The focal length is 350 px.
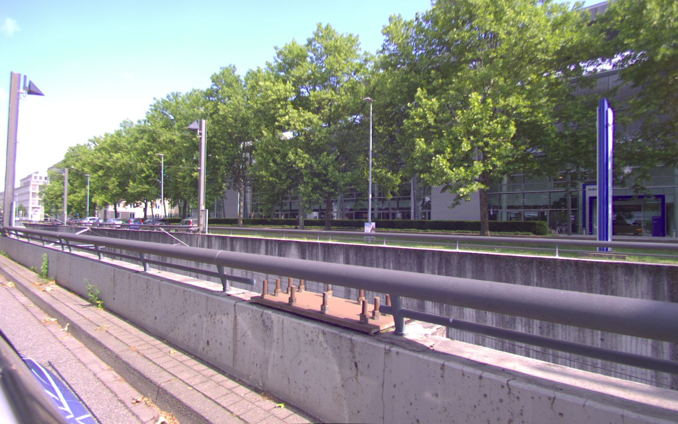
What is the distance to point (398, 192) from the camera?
110 feet

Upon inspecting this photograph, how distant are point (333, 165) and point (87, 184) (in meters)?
63.3

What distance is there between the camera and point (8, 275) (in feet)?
27.2

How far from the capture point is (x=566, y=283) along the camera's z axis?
793 centimetres

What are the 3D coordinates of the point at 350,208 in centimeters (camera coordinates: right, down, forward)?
(316, -34, 6491)

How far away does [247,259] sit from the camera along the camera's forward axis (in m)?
15.9

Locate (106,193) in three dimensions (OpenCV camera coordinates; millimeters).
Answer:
(-38287, -2914, 59344)

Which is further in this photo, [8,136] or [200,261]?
[200,261]

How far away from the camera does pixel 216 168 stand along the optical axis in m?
44.3

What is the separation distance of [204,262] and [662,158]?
73.5 feet

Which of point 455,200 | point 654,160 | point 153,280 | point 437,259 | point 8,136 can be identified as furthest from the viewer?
point 455,200

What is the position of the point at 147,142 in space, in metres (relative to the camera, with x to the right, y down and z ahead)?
(-25.11, -9.02, 47.58)

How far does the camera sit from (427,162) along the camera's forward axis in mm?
18698

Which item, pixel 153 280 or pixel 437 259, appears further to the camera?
pixel 153 280

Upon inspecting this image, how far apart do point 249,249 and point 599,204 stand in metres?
35.7

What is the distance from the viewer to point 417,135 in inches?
851

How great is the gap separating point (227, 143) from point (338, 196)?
1759 centimetres

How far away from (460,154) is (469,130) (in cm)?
121

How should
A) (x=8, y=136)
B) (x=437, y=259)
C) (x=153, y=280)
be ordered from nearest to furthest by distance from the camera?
(x=437, y=259) < (x=8, y=136) < (x=153, y=280)

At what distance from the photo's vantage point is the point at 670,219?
102ft

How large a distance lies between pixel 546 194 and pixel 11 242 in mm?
49465

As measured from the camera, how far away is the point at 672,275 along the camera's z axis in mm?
6816

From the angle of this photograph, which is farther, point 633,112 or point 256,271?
point 633,112
